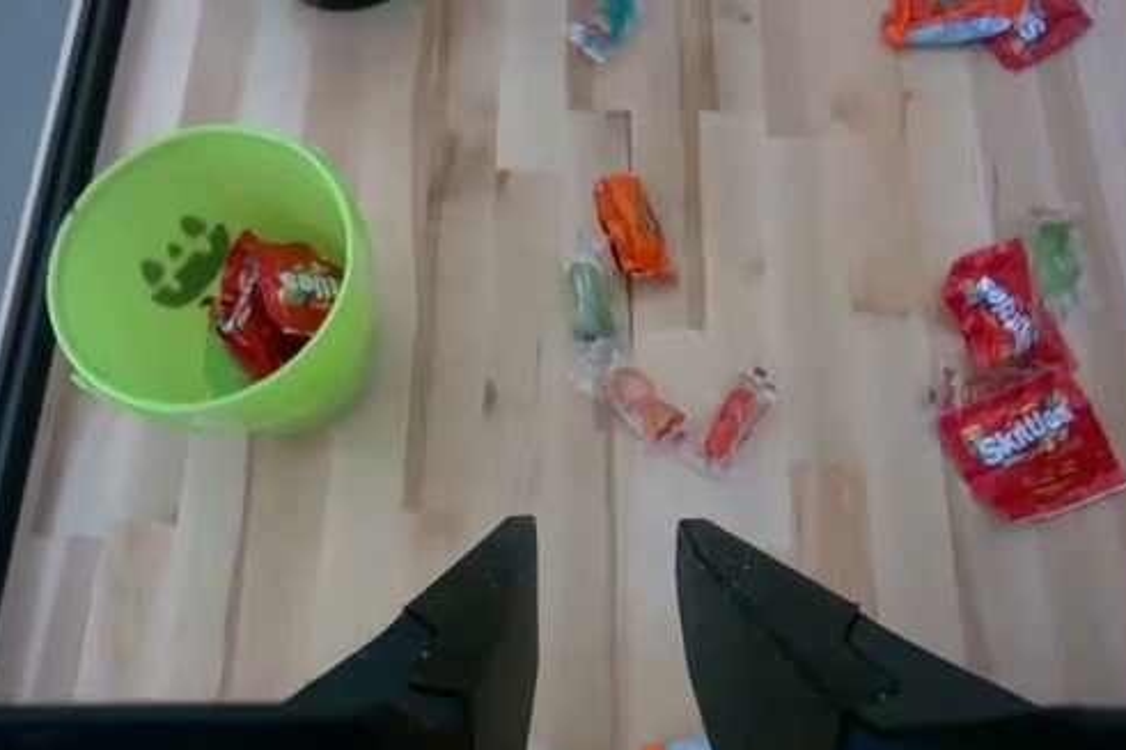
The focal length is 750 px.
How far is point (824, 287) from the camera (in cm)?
44.9
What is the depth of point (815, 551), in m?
0.409
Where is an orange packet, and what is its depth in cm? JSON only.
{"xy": [624, 209], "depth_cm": 45.1}
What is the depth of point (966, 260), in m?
0.440
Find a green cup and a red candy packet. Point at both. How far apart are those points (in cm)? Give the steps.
Green cup: at (223, 182), depth ~ 39.3 cm
Red candy packet: at (1007, 329), depth ~ 42.0 cm
Difference across the image ~ 44.1 cm
Depth difference = 42.0 - 39.3 = 2.7 cm
Distance = sqrt(difference across the image**2 + depth difference**2) = sqrt(44.1**2 + 2.7**2) = 44.2 cm
